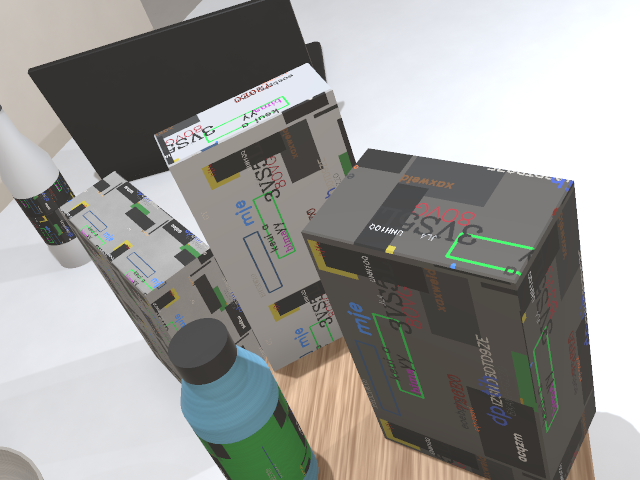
the bottle at (238, 407) ↔ the box at (266, 201) distance (centimetres): 11.5
estimated depth of the laptop at (169, 80) (centimetres): 97.9
farther from viewpoint the surface at (123, 327) vs the bottle at (238, 407): surface at (123, 327)
the surface at (50, 117) camera range (centimetres): 147.1
measured depth of the box at (266, 201) (centimetres): 43.7
depth at the surface at (86, 132) (centimetres): 102.5
